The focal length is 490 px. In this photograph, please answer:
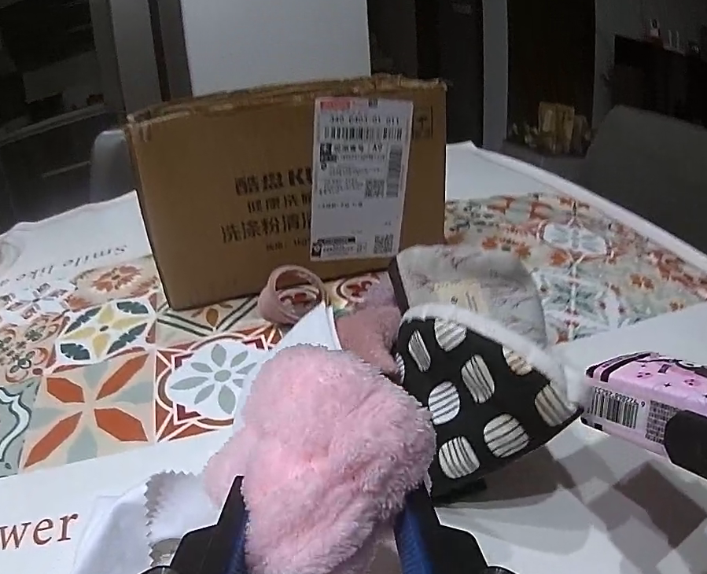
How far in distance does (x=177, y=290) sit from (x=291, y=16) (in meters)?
1.358

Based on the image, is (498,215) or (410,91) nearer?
(410,91)

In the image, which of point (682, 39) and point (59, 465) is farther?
point (682, 39)

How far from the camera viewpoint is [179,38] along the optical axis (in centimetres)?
131.5

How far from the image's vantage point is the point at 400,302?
0.272 meters

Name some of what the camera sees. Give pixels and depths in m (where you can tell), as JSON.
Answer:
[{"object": "white cloth", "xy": [129, 525], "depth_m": 0.168}, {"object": "pink hair tie", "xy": [290, 293]}, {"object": "cardboard box", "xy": [290, 191], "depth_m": 0.345}, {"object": "fluffy pink slipper", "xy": [333, 462], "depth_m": 0.088}, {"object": "black dotted slipper", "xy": [479, 403], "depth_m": 0.185}]

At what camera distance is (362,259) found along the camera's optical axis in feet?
1.280

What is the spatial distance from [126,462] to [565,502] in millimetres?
228

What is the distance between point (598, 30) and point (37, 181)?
3833mm

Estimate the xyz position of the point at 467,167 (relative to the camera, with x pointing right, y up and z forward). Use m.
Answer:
(0.174, 0.188, 0.717)

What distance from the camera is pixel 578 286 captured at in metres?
0.381

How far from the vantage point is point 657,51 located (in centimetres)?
245.1

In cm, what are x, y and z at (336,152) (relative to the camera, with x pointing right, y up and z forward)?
(-1.2, 9.7, 34.1)

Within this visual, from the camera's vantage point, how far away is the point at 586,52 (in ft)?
8.225

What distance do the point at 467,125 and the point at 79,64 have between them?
2.809 m

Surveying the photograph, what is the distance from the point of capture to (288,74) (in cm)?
146.6

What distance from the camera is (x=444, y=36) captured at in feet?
10.163

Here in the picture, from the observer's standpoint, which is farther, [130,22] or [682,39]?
[682,39]
